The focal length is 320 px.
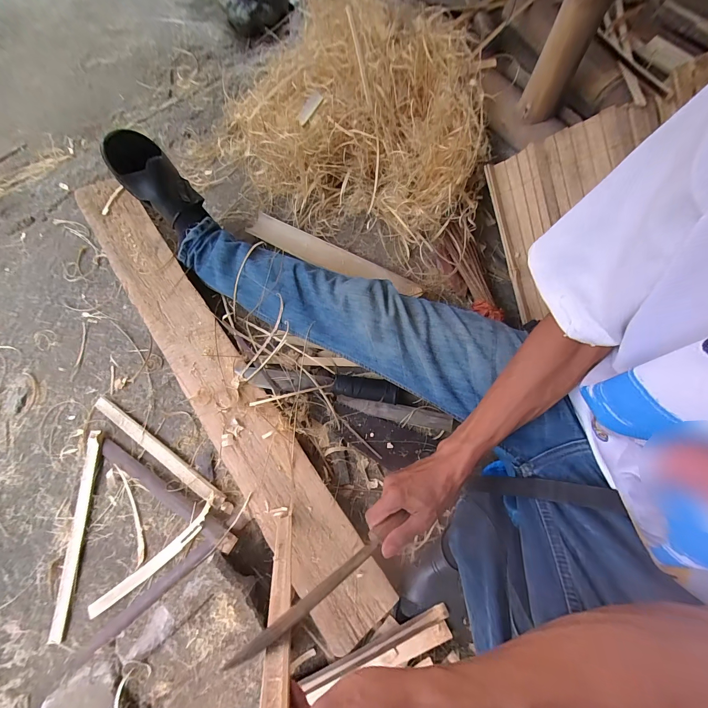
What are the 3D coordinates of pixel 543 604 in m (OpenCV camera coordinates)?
(0.189, 0.249, 0.317)

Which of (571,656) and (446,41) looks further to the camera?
(446,41)

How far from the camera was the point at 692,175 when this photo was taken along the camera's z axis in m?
0.189

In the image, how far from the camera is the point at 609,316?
295mm

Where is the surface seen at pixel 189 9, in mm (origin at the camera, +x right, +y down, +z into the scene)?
(-560, -1177, 1091)

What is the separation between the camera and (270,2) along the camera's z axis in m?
0.918

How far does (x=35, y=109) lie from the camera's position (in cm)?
96.6

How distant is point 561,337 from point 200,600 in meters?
0.606

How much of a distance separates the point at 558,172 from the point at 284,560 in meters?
0.776

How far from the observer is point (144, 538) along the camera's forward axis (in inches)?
22.90

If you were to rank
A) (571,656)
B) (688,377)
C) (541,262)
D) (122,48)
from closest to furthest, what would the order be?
(688,377) < (571,656) < (541,262) < (122,48)

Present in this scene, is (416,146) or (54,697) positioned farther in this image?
(416,146)

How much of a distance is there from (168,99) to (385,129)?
794 mm

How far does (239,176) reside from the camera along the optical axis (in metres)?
0.825

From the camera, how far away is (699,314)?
214 millimetres

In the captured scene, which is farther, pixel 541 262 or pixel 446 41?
pixel 446 41

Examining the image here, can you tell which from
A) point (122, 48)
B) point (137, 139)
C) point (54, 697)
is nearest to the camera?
point (54, 697)

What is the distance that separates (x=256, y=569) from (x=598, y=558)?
0.521m

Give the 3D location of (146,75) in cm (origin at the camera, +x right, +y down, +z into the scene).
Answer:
(-67.3, -90.2, 103.4)

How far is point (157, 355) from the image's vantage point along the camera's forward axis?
2.277 feet

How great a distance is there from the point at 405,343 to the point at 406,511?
243 millimetres

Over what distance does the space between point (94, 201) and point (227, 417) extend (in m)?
0.626

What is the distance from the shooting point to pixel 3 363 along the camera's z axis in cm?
68.6
